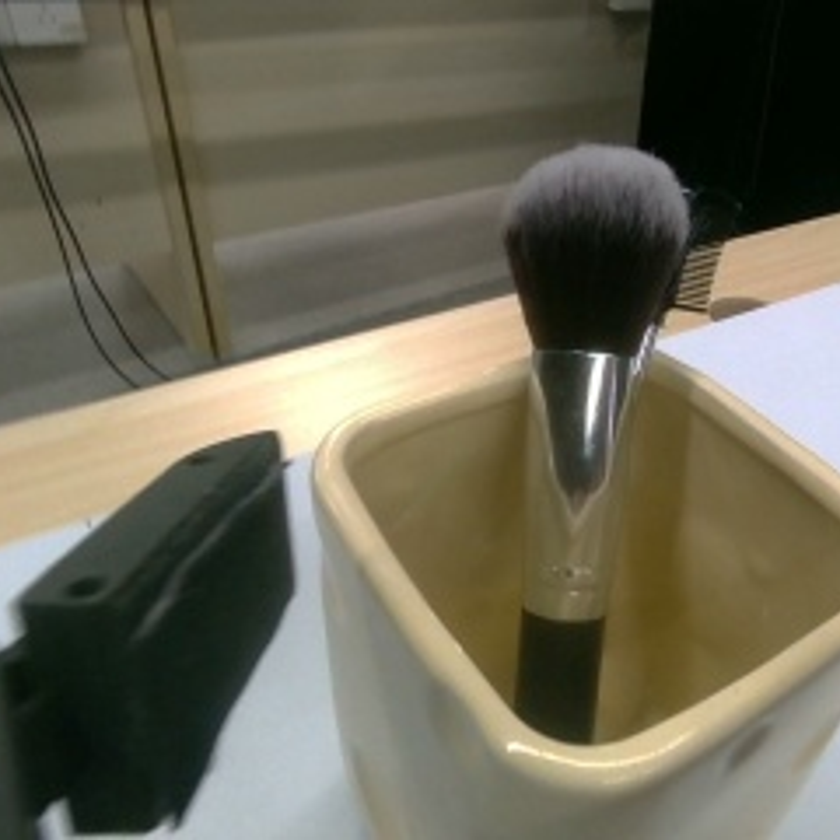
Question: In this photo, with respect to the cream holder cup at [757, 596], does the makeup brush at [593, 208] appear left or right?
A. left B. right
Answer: A

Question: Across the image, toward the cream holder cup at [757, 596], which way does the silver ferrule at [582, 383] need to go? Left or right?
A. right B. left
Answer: A

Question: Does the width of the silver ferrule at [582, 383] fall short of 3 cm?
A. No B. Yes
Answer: B

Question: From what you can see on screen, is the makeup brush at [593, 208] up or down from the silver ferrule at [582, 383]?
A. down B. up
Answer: B

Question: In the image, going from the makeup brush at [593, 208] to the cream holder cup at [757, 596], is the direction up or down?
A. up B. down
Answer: B

